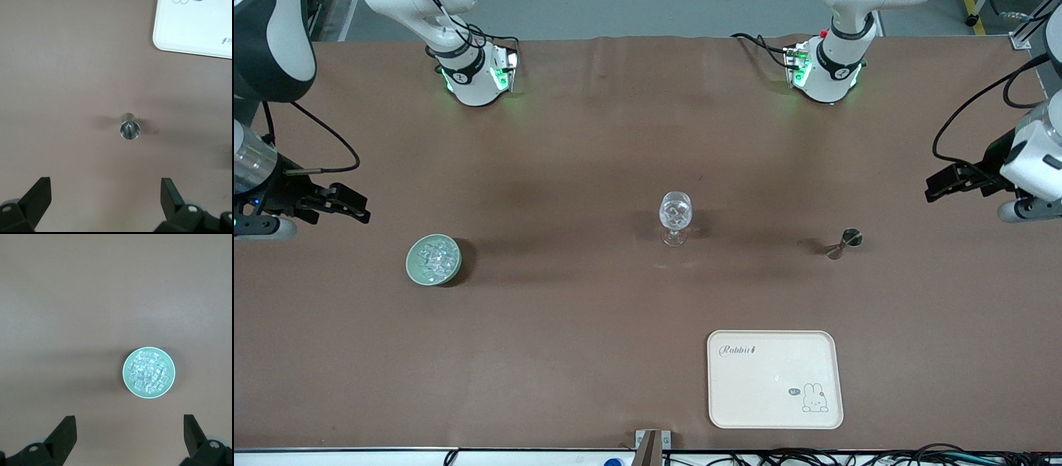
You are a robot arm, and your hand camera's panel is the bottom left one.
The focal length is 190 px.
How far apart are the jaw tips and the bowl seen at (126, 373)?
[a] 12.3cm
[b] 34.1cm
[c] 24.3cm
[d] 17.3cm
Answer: [b]
